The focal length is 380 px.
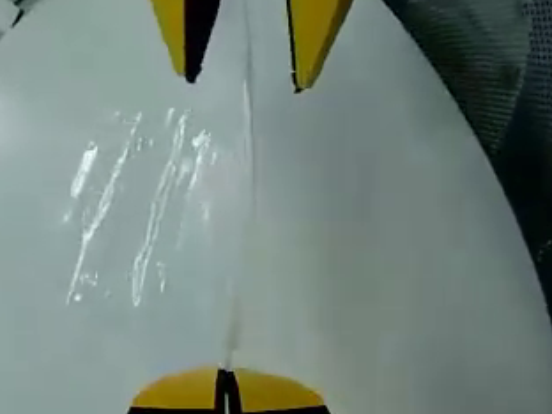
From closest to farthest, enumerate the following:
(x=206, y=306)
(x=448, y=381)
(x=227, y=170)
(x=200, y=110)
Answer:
(x=448, y=381), (x=206, y=306), (x=227, y=170), (x=200, y=110)

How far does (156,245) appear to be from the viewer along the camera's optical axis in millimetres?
241

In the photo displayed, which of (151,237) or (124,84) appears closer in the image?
(151,237)

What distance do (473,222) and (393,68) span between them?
0.112 metres

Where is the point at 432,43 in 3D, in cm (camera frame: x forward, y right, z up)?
(23.0, 11.5, 11.2)

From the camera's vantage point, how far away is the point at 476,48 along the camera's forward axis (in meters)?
0.196

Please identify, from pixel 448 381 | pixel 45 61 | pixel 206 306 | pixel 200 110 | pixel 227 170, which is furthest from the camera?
pixel 45 61

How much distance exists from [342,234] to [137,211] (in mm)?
149

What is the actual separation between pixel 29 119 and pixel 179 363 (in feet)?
1.249

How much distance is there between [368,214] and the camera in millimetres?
197

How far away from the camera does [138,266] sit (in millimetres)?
240

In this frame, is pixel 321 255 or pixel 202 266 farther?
pixel 202 266

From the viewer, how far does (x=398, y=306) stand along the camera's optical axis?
0.174 meters

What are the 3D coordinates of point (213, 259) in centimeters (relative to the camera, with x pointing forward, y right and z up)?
(22.2, -3.7, -3.2)

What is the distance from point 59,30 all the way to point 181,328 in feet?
1.725

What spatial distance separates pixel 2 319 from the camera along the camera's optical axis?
27.5cm

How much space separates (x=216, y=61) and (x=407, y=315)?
237 mm

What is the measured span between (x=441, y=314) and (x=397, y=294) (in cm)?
2.5

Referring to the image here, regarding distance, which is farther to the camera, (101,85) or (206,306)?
(101,85)

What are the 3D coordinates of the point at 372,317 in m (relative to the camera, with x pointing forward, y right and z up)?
(0.177, 0.049, -0.055)

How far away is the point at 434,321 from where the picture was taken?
0.165 metres

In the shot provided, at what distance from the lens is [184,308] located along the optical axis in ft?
0.706

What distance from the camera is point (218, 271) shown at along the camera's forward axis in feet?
0.712
